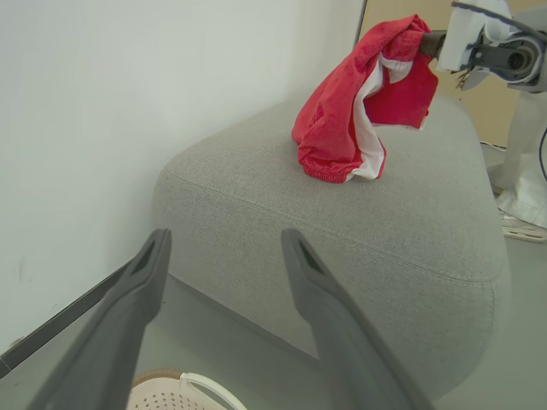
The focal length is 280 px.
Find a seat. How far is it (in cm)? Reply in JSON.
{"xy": [323, 227], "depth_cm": 35.1}
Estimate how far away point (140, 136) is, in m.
0.562
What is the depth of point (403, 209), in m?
0.346
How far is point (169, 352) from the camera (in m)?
0.521
